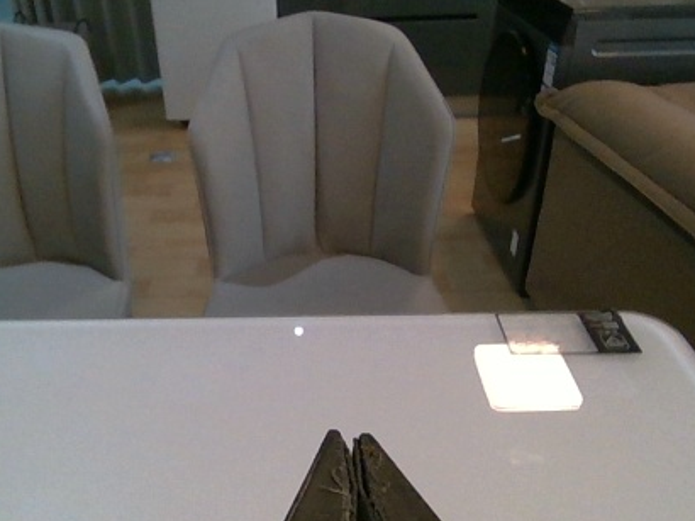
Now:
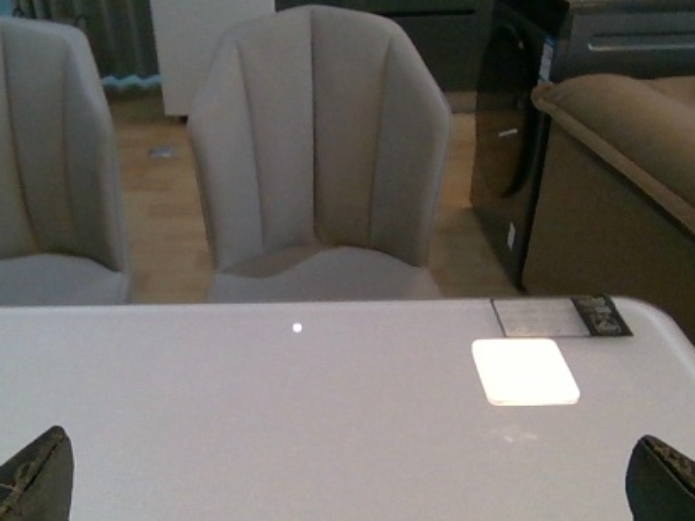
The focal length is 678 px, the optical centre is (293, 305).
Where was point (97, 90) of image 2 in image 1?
[96, 97]
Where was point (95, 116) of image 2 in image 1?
[95, 123]
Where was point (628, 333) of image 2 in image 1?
[636, 350]
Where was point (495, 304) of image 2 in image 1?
[500, 318]
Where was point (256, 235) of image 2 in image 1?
[257, 242]
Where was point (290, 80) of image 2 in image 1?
[292, 87]
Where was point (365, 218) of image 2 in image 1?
[367, 225]
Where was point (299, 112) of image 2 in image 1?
[301, 120]
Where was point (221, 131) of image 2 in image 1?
[222, 138]
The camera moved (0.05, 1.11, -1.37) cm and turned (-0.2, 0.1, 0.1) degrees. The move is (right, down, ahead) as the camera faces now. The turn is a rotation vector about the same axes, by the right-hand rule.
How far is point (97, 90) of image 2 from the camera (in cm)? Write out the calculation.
In image 1: (96, 97)
Lens distortion: small
Corrected for the turn = (96, 97) rotated by (0.2, -0.1, -0.1) degrees = (94, 95)
Shift in y = 95 − 90 = 5 px, too small to triangulate
Depth by eye ≈ 116.9 cm
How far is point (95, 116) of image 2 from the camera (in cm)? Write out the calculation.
In image 1: (95, 123)
Lens distortion: small
Corrected for the turn = (95, 123) rotated by (0.2, -0.1, -0.1) degrees = (93, 121)
Shift in y = 121 − 116 = 5 px, too small to triangulate
Depth by eye ≈ 116.6 cm
